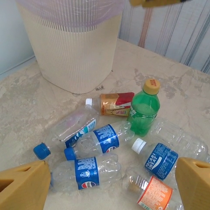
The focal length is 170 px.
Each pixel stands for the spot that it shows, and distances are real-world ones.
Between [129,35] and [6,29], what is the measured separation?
0.506 metres

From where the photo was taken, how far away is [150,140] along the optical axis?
0.425 meters

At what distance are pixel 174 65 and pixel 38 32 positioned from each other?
1.637ft

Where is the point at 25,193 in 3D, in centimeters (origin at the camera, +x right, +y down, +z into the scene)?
(-3.3, 3.6, 7.1)

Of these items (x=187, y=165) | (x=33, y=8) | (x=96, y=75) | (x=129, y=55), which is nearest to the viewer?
(x=187, y=165)

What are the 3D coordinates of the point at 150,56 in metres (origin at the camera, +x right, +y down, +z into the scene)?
(0.183, -0.195, 0.681)

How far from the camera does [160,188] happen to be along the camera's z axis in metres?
0.294

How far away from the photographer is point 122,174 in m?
0.364

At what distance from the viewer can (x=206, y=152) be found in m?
0.356

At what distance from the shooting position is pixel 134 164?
0.375 metres

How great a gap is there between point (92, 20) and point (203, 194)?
35.3cm

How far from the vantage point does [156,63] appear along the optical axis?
2.141ft

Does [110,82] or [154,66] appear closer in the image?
[110,82]

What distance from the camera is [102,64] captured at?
1.596 ft

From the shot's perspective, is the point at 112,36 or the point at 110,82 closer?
the point at 112,36

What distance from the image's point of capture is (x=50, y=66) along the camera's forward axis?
46.8 centimetres

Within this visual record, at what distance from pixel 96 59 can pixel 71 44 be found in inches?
3.23
